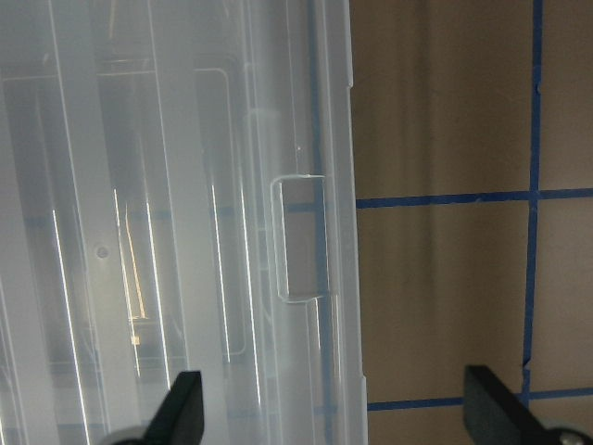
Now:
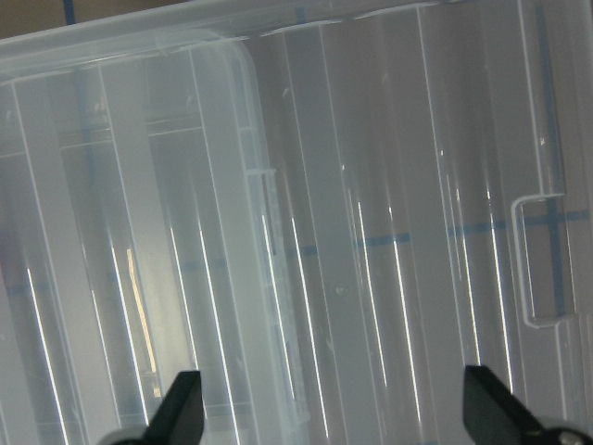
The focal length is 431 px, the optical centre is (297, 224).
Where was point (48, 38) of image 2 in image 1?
out of view
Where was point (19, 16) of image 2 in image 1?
out of view
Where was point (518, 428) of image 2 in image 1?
on the gripper
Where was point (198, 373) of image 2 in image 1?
on the gripper
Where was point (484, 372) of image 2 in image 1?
on the gripper
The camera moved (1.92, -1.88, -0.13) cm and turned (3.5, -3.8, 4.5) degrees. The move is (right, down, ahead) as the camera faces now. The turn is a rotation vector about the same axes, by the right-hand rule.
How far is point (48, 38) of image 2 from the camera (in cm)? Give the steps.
Same point in image 1: out of view, so can't triangulate
Estimated depth ≈ 32.5 cm
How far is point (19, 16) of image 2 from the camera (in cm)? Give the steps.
Same point in image 1: out of view, so can't triangulate
Estimated depth ≈ 44.2 cm
